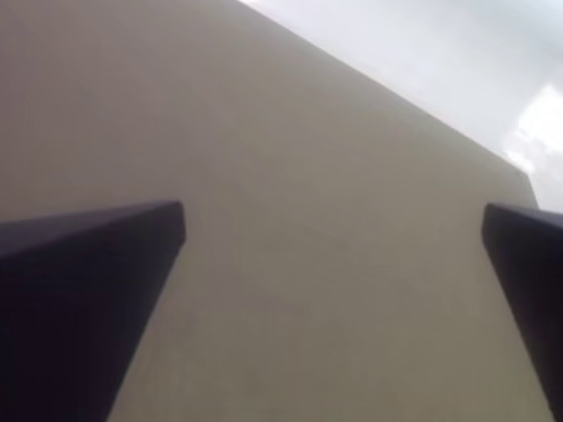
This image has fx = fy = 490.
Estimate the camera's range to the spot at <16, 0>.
31.9 centimetres.
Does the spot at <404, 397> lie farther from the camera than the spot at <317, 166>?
Nope.
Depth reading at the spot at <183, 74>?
36.4 centimetres.
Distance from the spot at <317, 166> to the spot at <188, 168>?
10.6 centimetres.
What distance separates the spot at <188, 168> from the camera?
29.5 centimetres.
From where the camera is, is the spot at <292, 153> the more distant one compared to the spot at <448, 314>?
Yep.
